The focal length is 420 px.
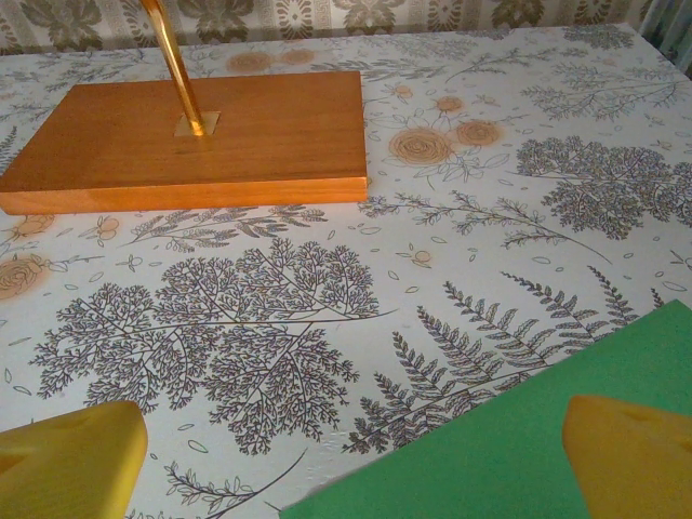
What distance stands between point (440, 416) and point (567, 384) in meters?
0.054

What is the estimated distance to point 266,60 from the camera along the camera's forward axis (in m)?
0.358

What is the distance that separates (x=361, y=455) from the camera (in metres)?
0.155

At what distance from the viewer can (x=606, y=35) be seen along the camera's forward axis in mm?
369

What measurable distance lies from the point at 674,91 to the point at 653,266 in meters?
0.185

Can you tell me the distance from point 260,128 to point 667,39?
1.264 feet

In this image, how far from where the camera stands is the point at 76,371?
0.180m

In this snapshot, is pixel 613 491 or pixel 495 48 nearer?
pixel 613 491

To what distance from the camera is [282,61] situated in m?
0.356

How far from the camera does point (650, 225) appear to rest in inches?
8.79

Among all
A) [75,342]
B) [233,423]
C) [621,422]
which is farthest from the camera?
[75,342]

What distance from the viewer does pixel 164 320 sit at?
19.6 centimetres

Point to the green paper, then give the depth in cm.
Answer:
(508, 442), 15.6 cm

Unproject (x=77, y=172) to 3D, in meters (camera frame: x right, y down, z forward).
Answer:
(-0.157, -0.050, 0.242)

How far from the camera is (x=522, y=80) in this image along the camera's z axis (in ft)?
1.061

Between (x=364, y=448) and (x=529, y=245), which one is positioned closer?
(x=364, y=448)

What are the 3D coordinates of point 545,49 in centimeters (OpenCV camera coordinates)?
(16.7, -17.9, 35.6)

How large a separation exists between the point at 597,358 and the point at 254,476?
14.5cm
